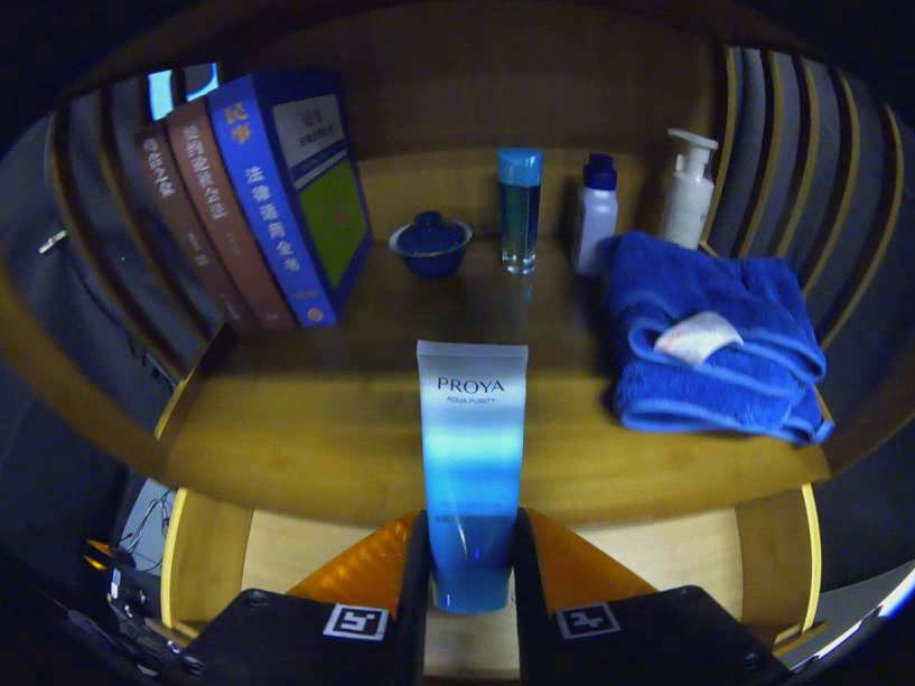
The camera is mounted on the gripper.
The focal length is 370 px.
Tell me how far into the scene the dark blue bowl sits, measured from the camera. 12.7 inches
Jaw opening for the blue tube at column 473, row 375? 1.2 inches
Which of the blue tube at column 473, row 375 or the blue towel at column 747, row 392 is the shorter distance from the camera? the blue tube
